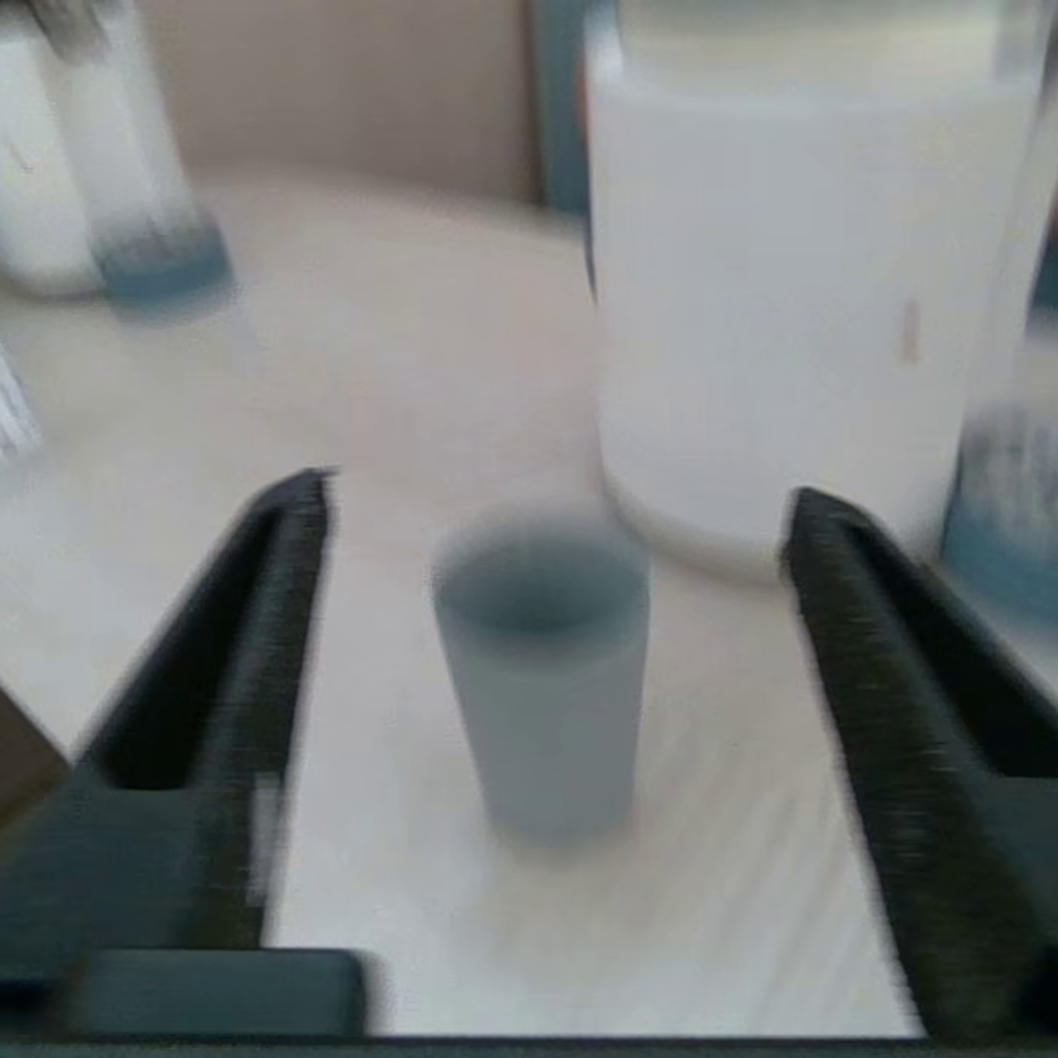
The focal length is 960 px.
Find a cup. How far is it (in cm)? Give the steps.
Pixel: (542, 676)
Opposite edges: (450, 677), (644, 677)
Span in the image = 644 - 450 = 194 px
Actual span ≈ 6.4 cm
Distance = focal length · actual span / span in the image = 960 · 6.4 / 194 = 31.7 cm
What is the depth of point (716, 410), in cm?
44.4
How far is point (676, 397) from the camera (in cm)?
45.8
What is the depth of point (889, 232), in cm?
36.6
